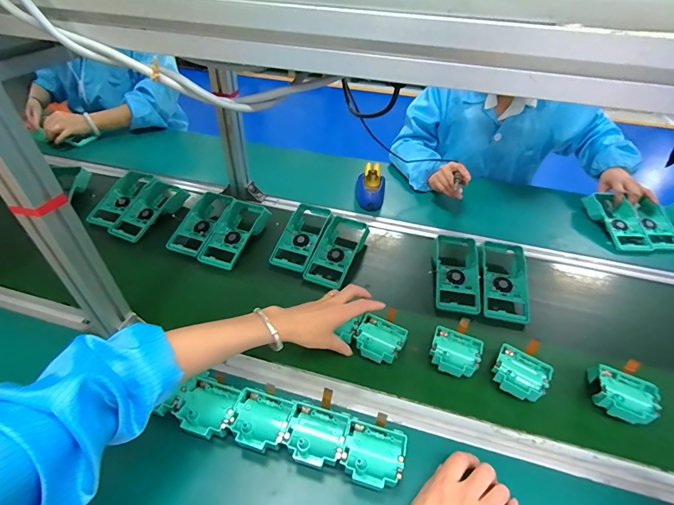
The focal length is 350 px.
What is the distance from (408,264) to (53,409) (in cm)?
63.1

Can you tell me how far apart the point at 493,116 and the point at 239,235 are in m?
0.767

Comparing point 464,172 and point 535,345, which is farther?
point 464,172

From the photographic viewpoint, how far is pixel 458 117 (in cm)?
101.6

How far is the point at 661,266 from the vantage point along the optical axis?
0.793 metres

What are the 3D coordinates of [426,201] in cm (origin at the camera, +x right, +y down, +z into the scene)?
(24.4, -13.9, 95.2)

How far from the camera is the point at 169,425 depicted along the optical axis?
1.485 feet

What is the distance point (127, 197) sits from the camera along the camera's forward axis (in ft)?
2.795

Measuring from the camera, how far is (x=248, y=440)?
0.434 m

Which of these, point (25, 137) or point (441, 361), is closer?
point (25, 137)

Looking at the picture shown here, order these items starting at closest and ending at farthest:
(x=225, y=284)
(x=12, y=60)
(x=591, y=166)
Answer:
(x=12, y=60) < (x=225, y=284) < (x=591, y=166)

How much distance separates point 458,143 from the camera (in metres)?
1.050

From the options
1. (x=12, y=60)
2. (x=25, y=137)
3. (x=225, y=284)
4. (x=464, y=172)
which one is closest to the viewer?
(x=12, y=60)

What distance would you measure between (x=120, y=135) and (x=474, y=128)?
113.0 cm

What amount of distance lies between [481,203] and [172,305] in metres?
0.886

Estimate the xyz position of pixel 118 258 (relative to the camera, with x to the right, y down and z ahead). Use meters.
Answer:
(-0.489, 0.013, 0.782)

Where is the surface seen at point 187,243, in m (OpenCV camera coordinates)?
(-0.333, -0.021, 0.780)

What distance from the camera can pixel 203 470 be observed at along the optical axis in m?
0.427

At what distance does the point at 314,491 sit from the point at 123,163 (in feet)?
3.651

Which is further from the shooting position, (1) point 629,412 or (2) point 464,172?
(2) point 464,172

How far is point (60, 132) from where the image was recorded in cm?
102.1

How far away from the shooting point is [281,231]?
30.14 inches

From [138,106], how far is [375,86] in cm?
160.4
